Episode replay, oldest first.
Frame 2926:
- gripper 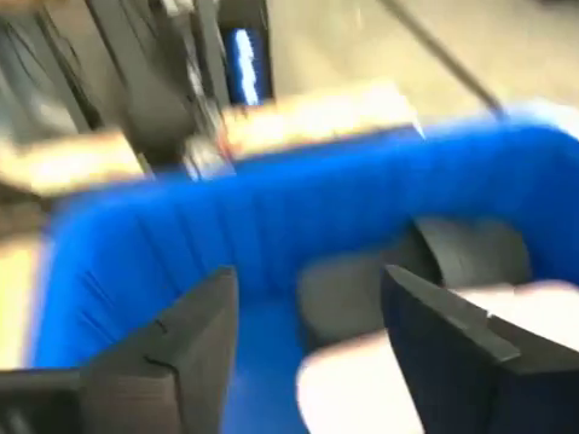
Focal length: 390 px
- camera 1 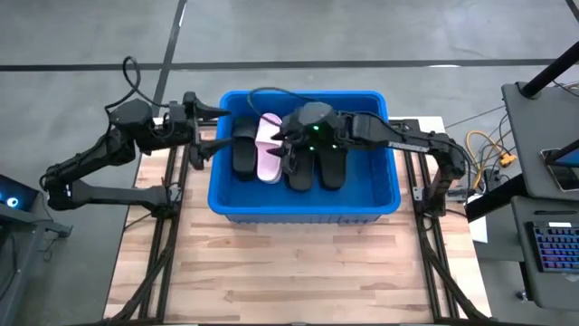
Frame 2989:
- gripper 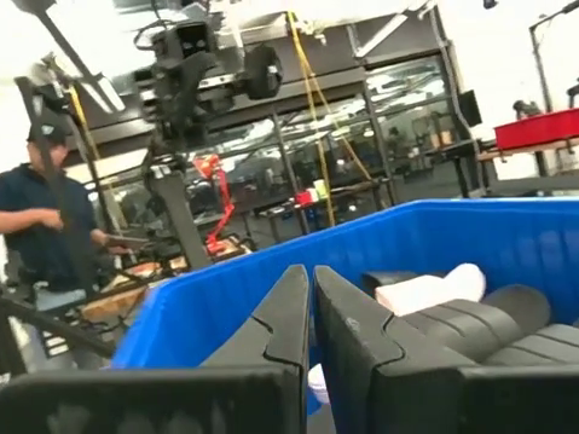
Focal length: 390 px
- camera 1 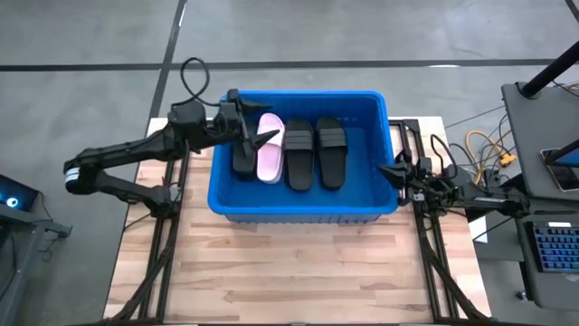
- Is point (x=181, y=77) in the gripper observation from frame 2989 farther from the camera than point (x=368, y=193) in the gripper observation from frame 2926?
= Yes
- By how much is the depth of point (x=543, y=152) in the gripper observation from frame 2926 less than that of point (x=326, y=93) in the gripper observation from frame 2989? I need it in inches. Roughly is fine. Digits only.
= 223
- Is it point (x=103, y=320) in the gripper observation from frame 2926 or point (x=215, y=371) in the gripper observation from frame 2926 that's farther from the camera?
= point (x=103, y=320) in the gripper observation from frame 2926
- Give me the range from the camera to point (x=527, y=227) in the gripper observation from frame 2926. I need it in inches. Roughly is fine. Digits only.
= 15
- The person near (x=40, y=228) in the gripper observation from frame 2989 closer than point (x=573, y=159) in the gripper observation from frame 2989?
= Yes
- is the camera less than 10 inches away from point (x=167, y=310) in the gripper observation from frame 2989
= No
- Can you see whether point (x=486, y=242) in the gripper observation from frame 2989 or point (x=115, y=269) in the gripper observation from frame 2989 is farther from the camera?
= point (x=115, y=269) in the gripper observation from frame 2989
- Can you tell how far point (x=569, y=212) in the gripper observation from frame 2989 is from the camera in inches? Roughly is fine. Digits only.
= 15
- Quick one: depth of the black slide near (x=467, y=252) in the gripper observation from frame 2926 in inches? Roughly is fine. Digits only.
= 14
